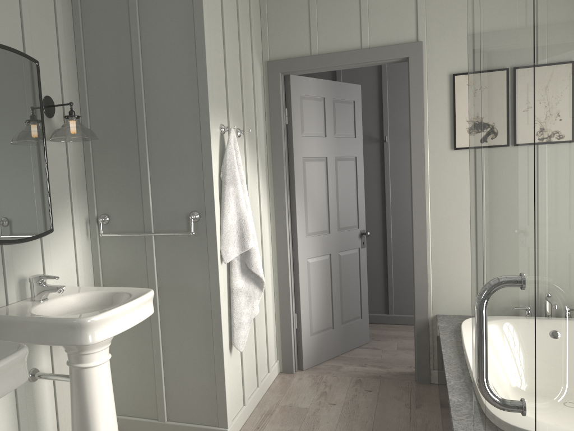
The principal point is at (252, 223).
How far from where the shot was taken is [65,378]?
226 centimetres

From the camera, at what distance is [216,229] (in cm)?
253

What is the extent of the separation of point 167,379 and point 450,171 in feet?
6.94

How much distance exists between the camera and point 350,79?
4.51 metres

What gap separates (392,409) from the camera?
9.61ft

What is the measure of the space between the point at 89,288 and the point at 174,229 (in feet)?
1.68

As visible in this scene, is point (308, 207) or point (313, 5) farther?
point (308, 207)

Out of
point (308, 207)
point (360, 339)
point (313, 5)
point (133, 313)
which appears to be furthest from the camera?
point (360, 339)

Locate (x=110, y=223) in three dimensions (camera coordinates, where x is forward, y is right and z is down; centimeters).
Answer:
(273, -78, 0)

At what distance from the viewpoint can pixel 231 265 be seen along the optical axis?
2.67 meters

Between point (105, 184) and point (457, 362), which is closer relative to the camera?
point (457, 362)

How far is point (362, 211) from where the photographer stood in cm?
401

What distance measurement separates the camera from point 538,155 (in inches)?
26.3

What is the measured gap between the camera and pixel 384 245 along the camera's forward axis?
456 centimetres

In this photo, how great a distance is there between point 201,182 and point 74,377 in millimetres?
1087

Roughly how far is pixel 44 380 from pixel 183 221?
1.02 meters

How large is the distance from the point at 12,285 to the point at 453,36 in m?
2.83

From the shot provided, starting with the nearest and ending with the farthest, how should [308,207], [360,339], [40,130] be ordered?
[40,130] < [308,207] < [360,339]

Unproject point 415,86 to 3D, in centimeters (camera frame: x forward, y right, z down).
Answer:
(311, 102, -86)

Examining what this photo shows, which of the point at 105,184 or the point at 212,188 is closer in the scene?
the point at 212,188

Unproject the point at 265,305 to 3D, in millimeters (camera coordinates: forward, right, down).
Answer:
(3315, 87, 546)

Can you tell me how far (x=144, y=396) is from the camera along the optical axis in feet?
9.09

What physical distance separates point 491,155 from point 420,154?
214cm
